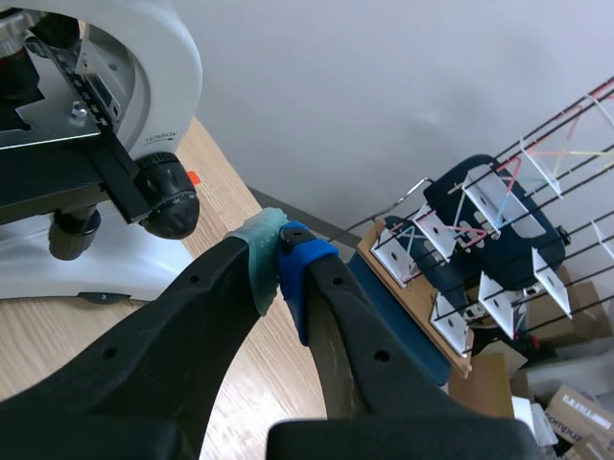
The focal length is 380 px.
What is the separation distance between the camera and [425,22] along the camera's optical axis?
0.963m

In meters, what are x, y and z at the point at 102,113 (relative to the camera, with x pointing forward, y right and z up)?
(0.233, -0.132, 0.072)

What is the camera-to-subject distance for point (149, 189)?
279mm

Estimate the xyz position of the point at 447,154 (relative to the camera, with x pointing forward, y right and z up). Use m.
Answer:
(1.322, 0.474, 0.259)

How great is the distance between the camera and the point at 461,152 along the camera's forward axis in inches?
51.75

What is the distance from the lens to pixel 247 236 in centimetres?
11.3

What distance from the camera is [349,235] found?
1730 mm

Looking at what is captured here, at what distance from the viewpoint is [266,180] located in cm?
146.9

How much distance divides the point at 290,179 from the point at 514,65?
0.824 metres

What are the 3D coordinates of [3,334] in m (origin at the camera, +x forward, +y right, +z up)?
(0.295, -0.247, -0.085)

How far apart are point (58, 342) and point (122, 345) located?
0.318 m

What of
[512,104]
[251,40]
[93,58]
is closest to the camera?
[93,58]

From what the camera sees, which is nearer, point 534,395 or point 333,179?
point 333,179

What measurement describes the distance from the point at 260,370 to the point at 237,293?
346mm

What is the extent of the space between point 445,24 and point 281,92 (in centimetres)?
49.0

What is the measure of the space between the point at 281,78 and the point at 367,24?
0.941ft

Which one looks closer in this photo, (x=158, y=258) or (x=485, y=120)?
(x=158, y=258)

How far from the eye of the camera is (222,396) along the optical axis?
1.237 ft

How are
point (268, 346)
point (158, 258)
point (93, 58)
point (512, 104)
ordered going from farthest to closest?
point (512, 104), point (268, 346), point (158, 258), point (93, 58)

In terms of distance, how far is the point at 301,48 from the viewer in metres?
1.032

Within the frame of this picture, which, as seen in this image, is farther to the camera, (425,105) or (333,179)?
(333,179)

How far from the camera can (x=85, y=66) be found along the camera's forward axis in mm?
233

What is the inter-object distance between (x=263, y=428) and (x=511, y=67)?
112.4 cm
